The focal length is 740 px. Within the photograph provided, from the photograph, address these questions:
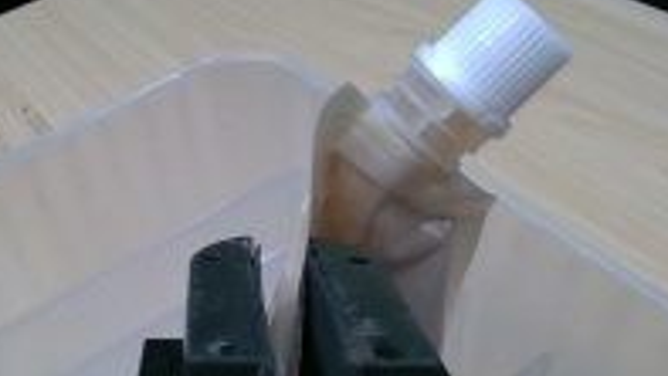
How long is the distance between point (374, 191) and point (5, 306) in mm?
184

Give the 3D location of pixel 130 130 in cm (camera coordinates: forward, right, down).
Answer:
(25.0, -7.1, -2.0)

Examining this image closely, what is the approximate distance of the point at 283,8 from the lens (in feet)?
1.549

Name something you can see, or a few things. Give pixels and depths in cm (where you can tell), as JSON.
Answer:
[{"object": "spout pouch", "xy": [411, 201], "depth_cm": 10.8}, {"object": "white screw cap", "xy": [500, 49], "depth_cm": 11.8}, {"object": "clear plastic container", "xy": [66, 279]}]

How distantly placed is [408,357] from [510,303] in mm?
150

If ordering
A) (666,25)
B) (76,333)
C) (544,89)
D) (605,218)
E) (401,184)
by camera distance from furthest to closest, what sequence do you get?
(666,25)
(544,89)
(605,218)
(76,333)
(401,184)

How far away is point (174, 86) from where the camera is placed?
0.255 meters

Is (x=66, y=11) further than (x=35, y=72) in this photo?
Yes

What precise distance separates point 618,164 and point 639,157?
1.0cm

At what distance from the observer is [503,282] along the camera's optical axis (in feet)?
0.715

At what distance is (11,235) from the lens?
234mm

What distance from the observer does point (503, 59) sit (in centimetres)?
11.8

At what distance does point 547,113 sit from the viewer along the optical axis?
385 millimetres

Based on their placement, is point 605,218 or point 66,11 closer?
point 605,218

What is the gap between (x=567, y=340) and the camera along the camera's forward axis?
0.672 ft

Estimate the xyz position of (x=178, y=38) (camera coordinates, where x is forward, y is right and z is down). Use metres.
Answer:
(0.450, -0.096, -0.091)

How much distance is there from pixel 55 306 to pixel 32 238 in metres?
0.034

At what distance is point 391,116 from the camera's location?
10.1cm
